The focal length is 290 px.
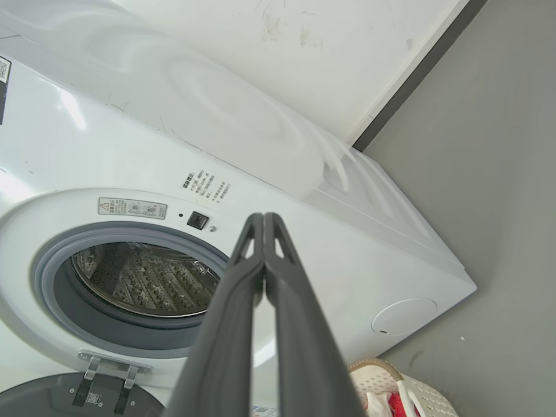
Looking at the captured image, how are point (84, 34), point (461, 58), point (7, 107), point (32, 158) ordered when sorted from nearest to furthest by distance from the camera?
1. point (7, 107)
2. point (32, 158)
3. point (84, 34)
4. point (461, 58)

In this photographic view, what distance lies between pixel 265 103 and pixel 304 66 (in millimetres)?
252

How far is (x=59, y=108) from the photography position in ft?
0.821

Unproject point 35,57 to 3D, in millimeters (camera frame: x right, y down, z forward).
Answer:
(-221, -138, 241)

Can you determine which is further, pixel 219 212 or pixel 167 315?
pixel 167 315

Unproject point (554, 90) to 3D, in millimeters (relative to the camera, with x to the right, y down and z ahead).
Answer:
(497, -211, 519)

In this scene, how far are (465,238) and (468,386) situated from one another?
0.253 m

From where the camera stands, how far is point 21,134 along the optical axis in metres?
0.261

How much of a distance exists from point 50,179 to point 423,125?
82.2cm

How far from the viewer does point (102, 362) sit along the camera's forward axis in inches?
20.86

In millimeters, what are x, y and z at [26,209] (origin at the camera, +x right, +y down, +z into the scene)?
(-304, 2, 325)

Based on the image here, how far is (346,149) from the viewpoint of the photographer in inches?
31.20

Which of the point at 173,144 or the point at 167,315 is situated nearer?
the point at 173,144

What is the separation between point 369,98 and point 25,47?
82.9 cm

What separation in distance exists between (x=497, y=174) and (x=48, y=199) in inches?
28.62

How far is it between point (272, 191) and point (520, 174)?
18.82 inches

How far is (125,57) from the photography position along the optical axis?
36.6 centimetres

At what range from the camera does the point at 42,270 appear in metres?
0.390

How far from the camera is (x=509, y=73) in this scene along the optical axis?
2.020ft

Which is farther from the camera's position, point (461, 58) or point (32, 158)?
point (461, 58)

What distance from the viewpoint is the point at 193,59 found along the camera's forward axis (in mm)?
568

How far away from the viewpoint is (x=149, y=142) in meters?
0.277

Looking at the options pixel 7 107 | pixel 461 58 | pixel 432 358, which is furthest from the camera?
pixel 461 58
